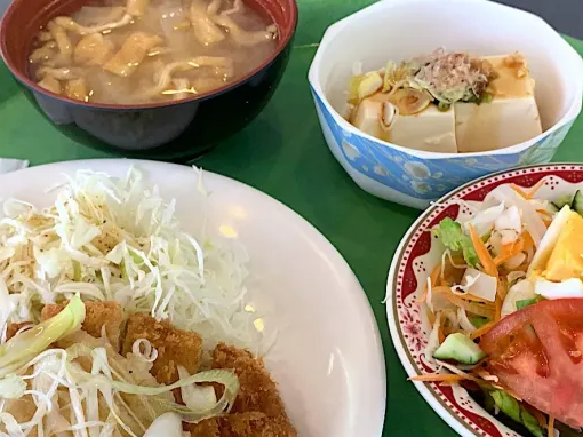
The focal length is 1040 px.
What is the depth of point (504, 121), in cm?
43.3
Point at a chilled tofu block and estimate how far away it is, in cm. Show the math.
Position in the image: (408, 126)
Edges: (354, 113), (456, 137)
Span in the image = sqrt((456 - 354)**2 + (137 - 113)**2) = 105 px
Actual span ~ 4.3 cm
Depth = focal length * actual span / span in the image = 1040 * 4.3 / 105 = 42.6 cm
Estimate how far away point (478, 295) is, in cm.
37.9
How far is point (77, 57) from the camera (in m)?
0.464
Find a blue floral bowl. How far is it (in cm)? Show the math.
Position in the image: (418, 38)
Edges: (318, 106), (581, 65)
Span in the image = sqrt((581 - 318)**2 + (106 - 65)**2) = 266 px
Actual span ~ 11.6 cm
Depth = focal length * actual span / span in the image = 1040 * 11.6 / 266 = 45.4 cm
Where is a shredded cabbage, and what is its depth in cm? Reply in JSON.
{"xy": [61, 268], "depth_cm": 39.9}
